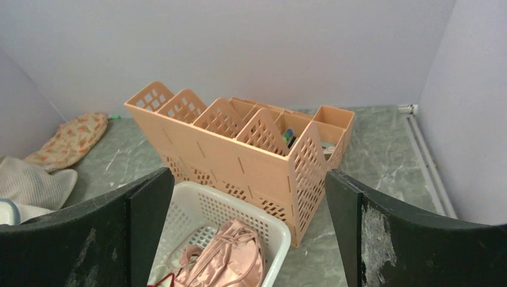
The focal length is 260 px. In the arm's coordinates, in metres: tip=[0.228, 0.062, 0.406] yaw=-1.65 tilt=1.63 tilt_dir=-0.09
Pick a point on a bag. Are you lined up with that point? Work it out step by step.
Bag: pixel (229, 263)
Spot straight below the gripper: below the picture
Offset right in the picture ≈ -0.106 m
Offset up in the picture ≈ 0.080 m
Picture right, in the arm's axes = (cos(yaw), sin(yaw)) = (cos(-1.65), sin(-1.65)) = (-0.079, -0.997)
Picture up, in the arm's axes = (-sin(yaw), cos(yaw)) = (0.997, -0.079)
Move = offset right × picture right + offset up × picture up = -0.106 × (-0.079, -0.997) + 0.080 × (0.997, -0.079) = (0.088, 0.099) m
Target = tip + move = (0.228, 0.062) + (0.088, 0.099) = (0.316, 0.161) m
Length of the move = √(0.088² + 0.099²) = 0.132 m
Lined up (within 0.02 m)? 0.132 ≥ 0.02, so no
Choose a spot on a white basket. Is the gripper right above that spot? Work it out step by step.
White basket: pixel (203, 206)
Spot straight below the gripper: below the picture
Offset right in the picture ≈ -0.164 m
Offset up in the picture ≈ 0.189 m
Picture right, in the arm's axes = (cos(yaw), sin(yaw)) = (cos(-1.65), sin(-1.65)) = (-0.079, -0.997)
Picture up, in the arm's axes = (-sin(yaw), cos(yaw)) = (0.997, -0.079)
Move = offset right × picture right + offset up × picture up = -0.164 × (-0.079, -0.997) + 0.189 × (0.997, -0.079) = (0.201, 0.149) m
Target = tip + move = (0.228, 0.062) + (0.201, 0.149) = (0.429, 0.211) m
Length of the move = √(0.201² + 0.149²) = 0.250 m
Lined up (within 0.02 m)? 0.250 ≥ 0.02, so no
